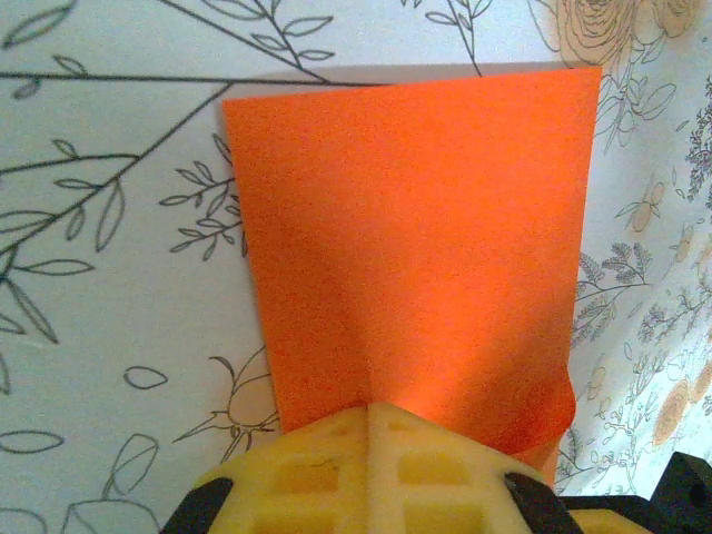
Input: Need depth of the point at (549, 401) from the camera.
Output: Approximately 13.7 centimetres
Input: The point at (313, 191) and the sheet at pixel (413, 224): distance?
Output: Approximately 2.3 centimetres
Input: What distance is the point at (313, 191) from the camera at?
Output: Approximately 7.1 centimetres
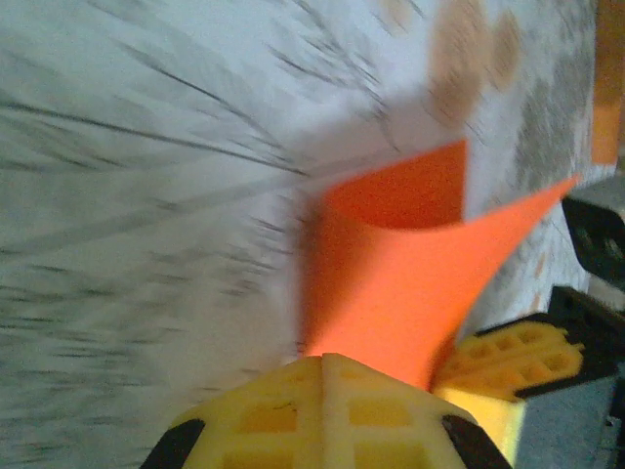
Input: Need depth of the point at (310, 253) from the camera.
Output: Approximately 9.5 centimetres
Input: The paper at pixel (391, 264) and the point at (412, 289): distance?
Output: Approximately 2.0 centimetres
Input: What distance is the paper at pixel (391, 264) from the camera at?
Output: Approximately 11.8 centimetres
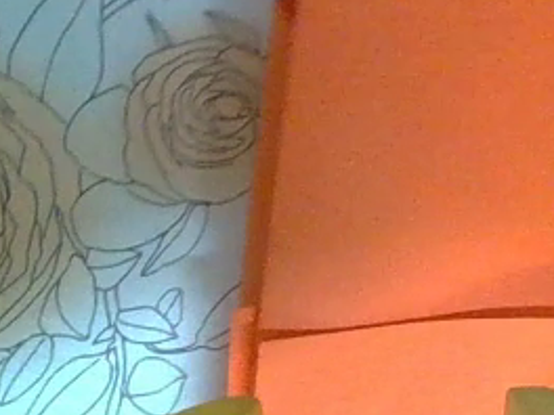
Input: Need depth of the point at (288, 210) from the camera.
Output: Approximately 13.1 centimetres
Input: The point at (510, 355) and the point at (393, 206): distance?
Output: Approximately 3.7 centimetres
Input: What distance is the point at (250, 269) from the camera at?
Output: Approximately 13.4 centimetres
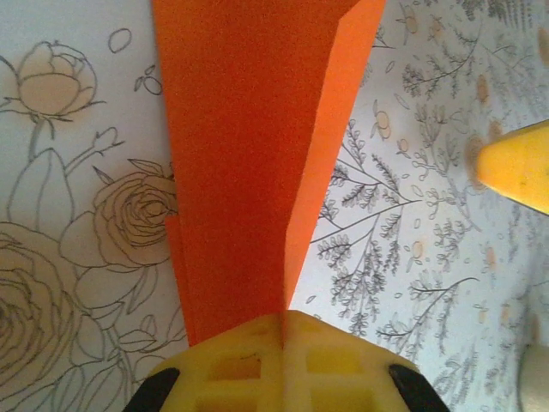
Input: Need depth of the point at (403, 189) from the camera.
Output: Approximately 17.1 centimetres
Input: The floral-patterned table at pixel (78, 215) and the point at (460, 300): distance?
Output: Approximately 20.8 centimetres
Input: What distance is the floral-patterned table at pixel (78, 215) from the camera at?
Output: Approximately 8.3 centimetres
